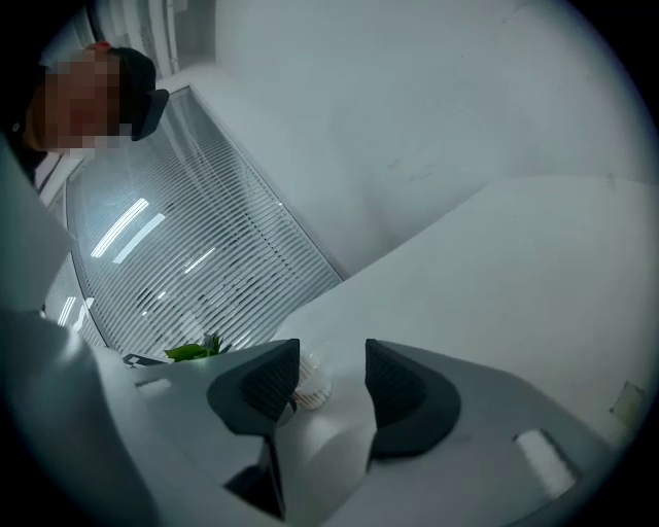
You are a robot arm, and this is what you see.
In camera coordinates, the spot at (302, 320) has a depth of 43.2 cm.
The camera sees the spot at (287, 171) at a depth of 64.5 cm.
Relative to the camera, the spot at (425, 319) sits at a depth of 16.0 cm.
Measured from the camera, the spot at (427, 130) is 32.0 cm away.
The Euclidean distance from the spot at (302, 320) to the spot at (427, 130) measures 66.4 cm.
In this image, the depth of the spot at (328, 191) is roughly 64.8 cm.
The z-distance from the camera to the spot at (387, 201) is 57.5 cm.
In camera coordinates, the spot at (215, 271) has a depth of 52.2 cm.
